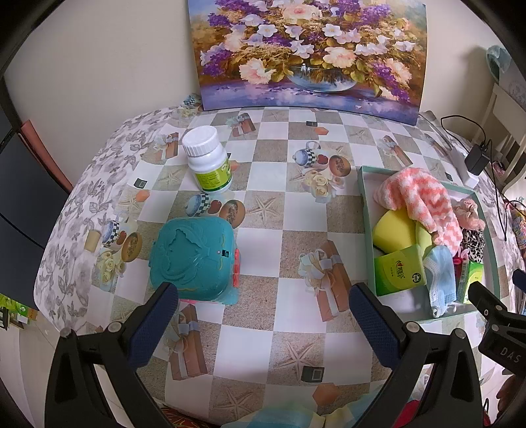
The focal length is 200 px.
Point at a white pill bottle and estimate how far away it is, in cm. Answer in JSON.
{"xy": [209, 162], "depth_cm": 25.6}
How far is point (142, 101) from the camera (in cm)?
51.4
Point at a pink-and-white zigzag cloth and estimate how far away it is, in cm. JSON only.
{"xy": [411, 188], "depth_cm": 20.5}
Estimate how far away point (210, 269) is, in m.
0.165
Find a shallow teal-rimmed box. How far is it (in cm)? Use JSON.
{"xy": [404, 302], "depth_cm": 20.1}
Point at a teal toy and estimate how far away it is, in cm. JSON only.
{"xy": [194, 254], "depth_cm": 17.0}
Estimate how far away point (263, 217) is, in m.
0.288
